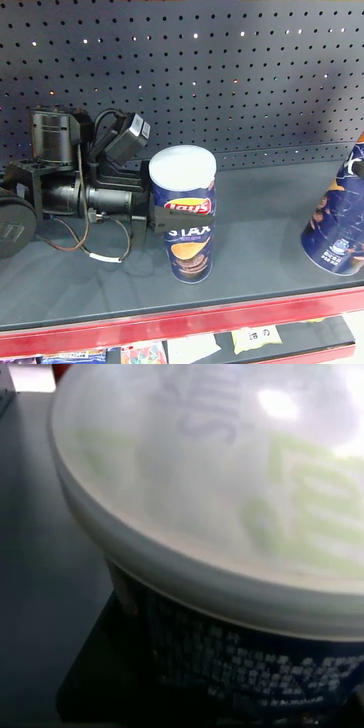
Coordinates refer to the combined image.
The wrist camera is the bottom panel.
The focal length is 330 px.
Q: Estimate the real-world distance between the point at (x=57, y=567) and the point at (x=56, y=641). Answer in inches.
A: Roughly 2.7 in
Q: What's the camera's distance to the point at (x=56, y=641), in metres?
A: Roughly 0.230 m
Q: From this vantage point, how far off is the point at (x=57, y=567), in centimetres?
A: Roughly 27.7 cm
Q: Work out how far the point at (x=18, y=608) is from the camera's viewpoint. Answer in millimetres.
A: Roughly 249 mm
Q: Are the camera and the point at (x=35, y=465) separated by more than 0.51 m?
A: No
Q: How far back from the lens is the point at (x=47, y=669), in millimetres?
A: Roughly 218 mm
